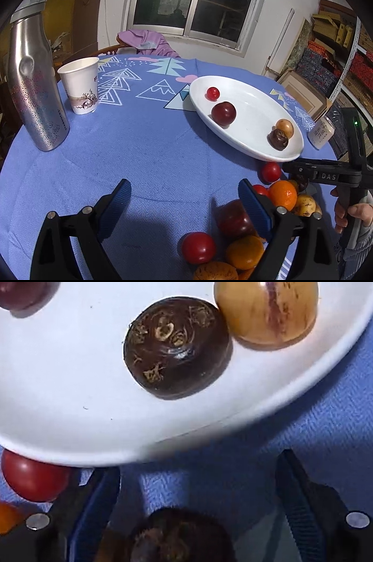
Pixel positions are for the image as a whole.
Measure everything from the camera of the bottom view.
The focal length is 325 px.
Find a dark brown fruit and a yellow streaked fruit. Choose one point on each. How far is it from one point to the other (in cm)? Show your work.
Dark brown fruit: pixel (177, 346), depth ≈ 12.2 cm
Yellow streaked fruit: pixel (265, 294), depth ≈ 11.9 cm
Difference across the image ≈ 3.9 cm
Depth difference = 12.2 - 11.9 = 0.3 cm
Straight-line distance = √(difference across the image² + depth difference²) = √(3.9² + 0.3²) = 3.9 cm
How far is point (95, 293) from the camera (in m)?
0.183
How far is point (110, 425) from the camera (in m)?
0.133
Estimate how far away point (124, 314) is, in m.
0.170
